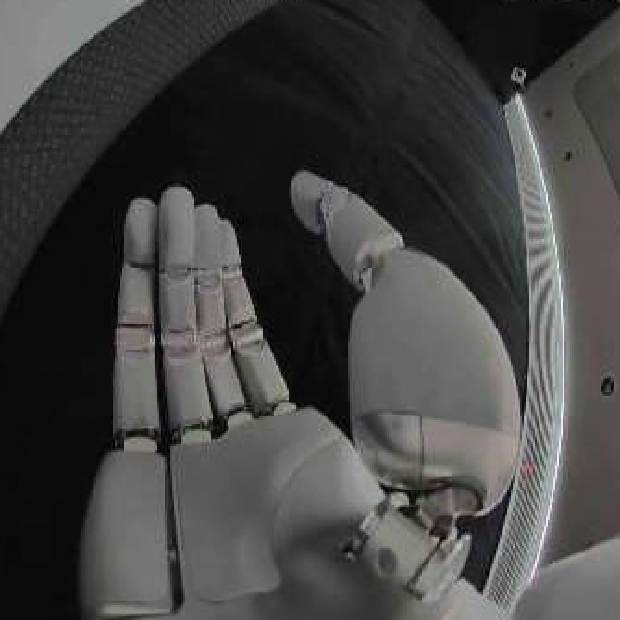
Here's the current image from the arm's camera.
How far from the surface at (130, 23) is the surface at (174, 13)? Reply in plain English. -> Measured in 3D, the distance from the surface at (174, 13) to the surface at (130, 23) is 2.2 in.
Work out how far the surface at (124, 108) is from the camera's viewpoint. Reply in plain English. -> The distance between the lens and the surface at (124, 108) is 6.5 in.
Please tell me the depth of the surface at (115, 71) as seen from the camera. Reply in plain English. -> Measured from the camera, the surface at (115, 71) is 5.0 in away.
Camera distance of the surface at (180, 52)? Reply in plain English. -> From the viewpoint of this photo, the surface at (180, 52) is 7.4 in away.
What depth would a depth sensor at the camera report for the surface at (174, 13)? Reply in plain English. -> The surface at (174, 13) is at a depth of 5.6 in.
